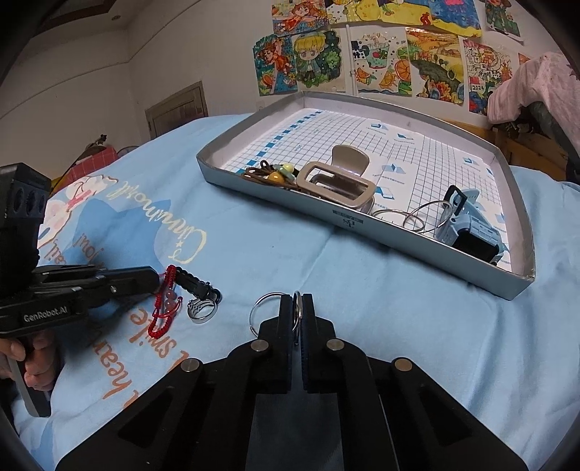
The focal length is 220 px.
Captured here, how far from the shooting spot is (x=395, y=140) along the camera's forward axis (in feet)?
0.845

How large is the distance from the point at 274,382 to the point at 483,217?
0.192m

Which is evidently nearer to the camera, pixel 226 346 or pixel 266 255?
pixel 226 346

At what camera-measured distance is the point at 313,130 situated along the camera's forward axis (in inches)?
11.09

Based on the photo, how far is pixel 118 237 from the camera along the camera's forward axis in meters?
0.188

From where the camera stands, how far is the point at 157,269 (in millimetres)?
165

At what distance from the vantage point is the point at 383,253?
0.527 feet

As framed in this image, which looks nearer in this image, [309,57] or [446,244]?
[446,244]

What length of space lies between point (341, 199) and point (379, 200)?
56 millimetres

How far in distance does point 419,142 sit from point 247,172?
0.801 feet

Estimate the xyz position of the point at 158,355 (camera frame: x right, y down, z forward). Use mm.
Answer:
(-78, 65, 102)

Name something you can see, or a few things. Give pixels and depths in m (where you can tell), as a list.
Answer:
- blue-black clip (468, 226): 0.117 m
- red bracelet (163, 312)
- grey tray (363, 223): 0.154 m

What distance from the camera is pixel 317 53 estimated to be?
31.03 inches

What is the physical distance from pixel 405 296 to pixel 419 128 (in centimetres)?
28.3

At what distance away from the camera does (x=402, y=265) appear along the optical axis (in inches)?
5.90

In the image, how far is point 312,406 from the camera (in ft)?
0.291

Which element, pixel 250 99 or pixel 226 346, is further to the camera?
pixel 250 99

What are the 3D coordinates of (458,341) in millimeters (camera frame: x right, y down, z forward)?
(99, 58, 97)
